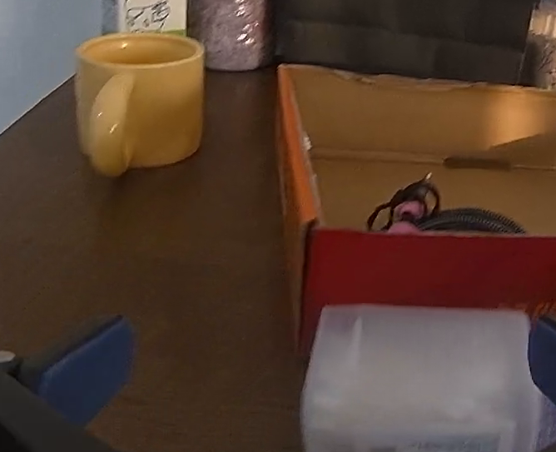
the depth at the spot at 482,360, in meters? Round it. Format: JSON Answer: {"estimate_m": 0.21}
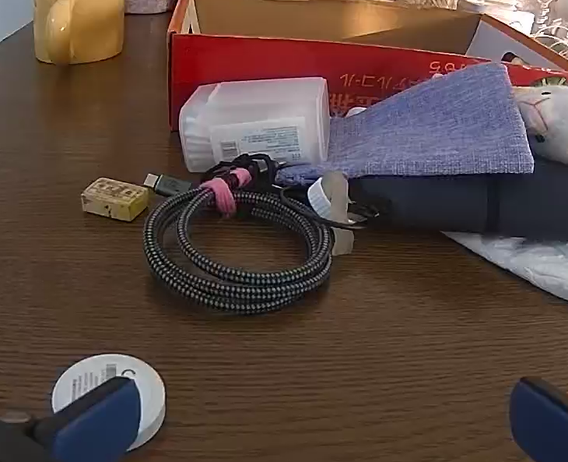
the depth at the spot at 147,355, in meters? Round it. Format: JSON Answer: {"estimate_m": 0.22}
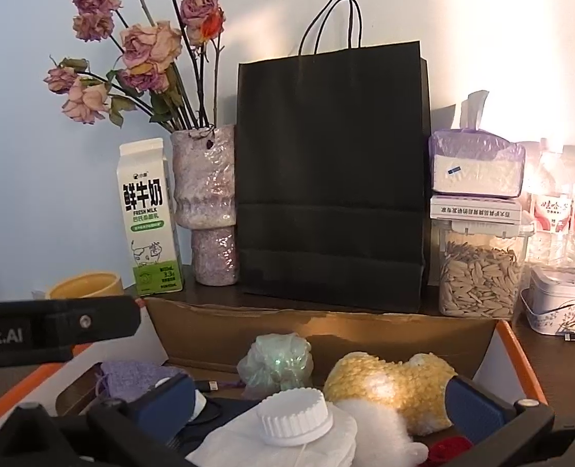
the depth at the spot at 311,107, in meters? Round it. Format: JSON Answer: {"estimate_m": 0.47}
